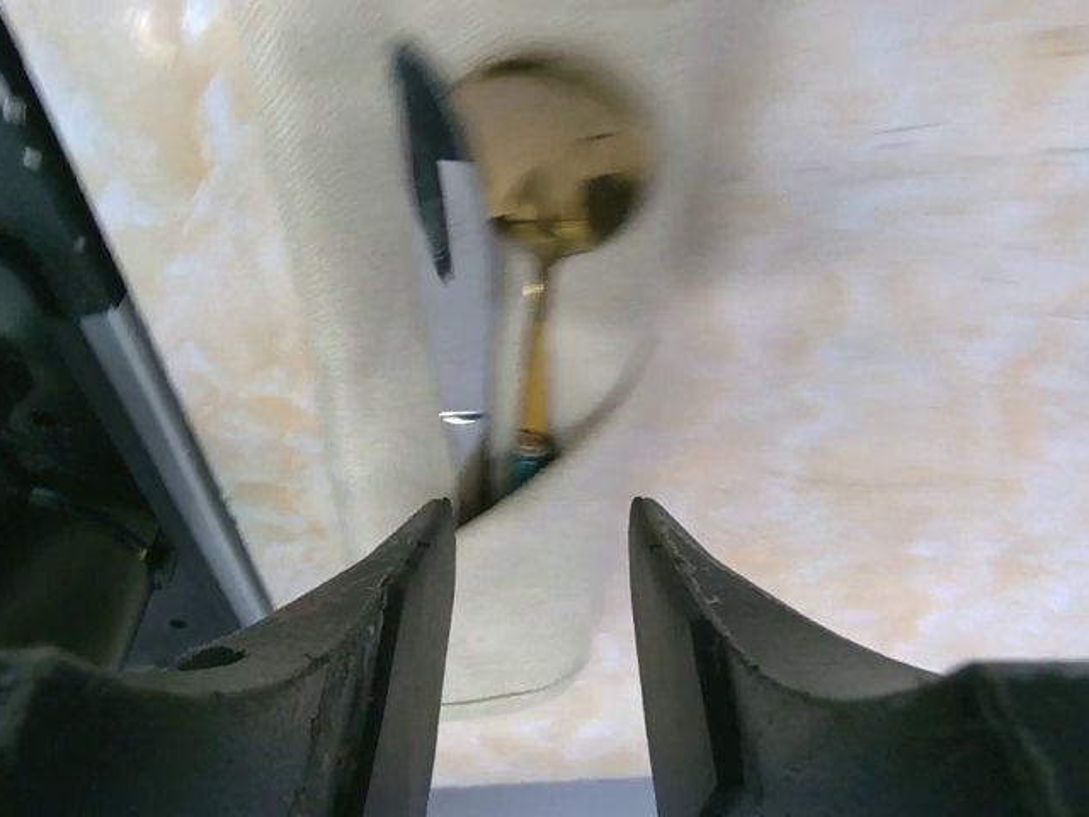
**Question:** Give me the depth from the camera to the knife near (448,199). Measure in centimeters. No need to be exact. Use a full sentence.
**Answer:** Measured from the camera, the knife near (448,199) is 14 centimeters away.

